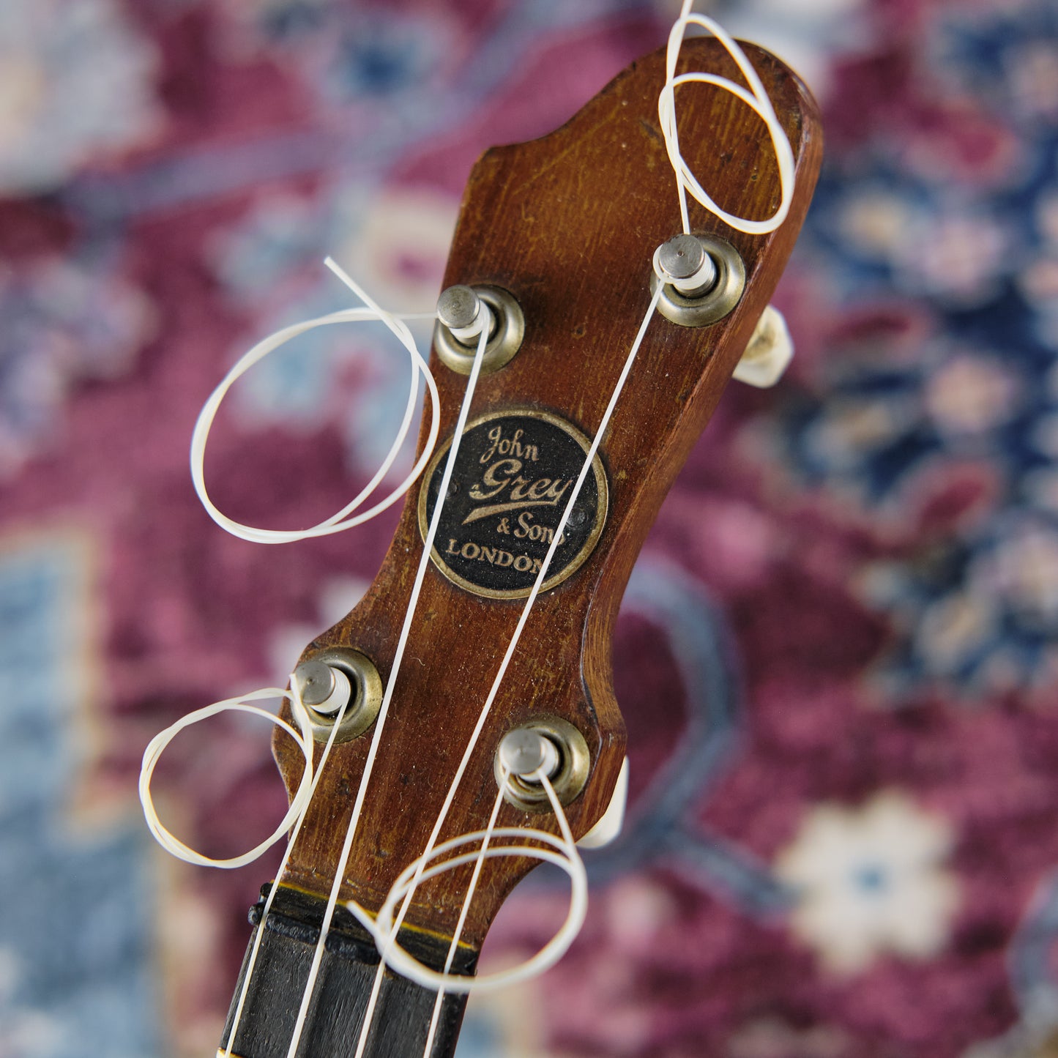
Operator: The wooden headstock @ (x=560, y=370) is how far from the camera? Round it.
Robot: 23cm or so.
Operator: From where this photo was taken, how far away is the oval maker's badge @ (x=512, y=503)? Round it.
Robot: The depth is 23cm.
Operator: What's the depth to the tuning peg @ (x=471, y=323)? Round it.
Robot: Roughly 22cm.
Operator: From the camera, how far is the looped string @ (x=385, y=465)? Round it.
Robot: Around 23cm.
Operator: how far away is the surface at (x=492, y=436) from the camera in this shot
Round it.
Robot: Roughly 23cm.
